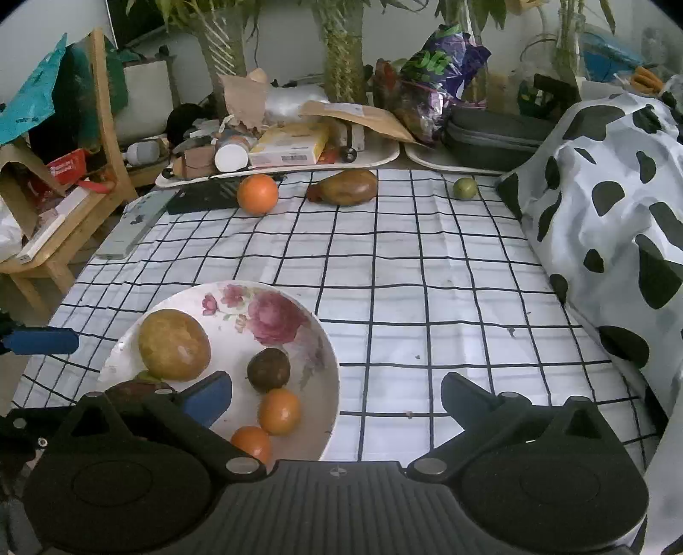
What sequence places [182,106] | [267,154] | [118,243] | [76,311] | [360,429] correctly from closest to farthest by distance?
[360,429]
[76,311]
[118,243]
[267,154]
[182,106]

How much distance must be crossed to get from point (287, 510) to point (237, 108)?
0.547m

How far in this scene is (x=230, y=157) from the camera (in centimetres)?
44.1

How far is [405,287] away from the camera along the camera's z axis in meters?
0.283

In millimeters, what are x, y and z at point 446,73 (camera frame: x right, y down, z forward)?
(162, -335, 373)

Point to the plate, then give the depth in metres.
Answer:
[328, 363], 0.210 metres

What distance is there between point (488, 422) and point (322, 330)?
15.6cm

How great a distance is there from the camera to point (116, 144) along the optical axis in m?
0.685

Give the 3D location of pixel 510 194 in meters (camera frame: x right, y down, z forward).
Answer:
(0.221, -0.132, 0.352)

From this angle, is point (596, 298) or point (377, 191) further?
point (377, 191)

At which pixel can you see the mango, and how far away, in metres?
[173,345], 0.203 metres

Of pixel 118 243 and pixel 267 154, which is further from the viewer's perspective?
pixel 267 154

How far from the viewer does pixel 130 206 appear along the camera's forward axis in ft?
1.618

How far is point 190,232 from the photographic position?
0.385 metres

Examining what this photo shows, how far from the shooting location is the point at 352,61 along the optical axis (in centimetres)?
44.2

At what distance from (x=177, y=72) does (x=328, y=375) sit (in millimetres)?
1222

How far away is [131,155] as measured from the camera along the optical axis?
77.1cm

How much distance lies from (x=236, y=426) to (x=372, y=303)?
0.492 ft

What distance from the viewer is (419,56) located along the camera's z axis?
38.6 centimetres
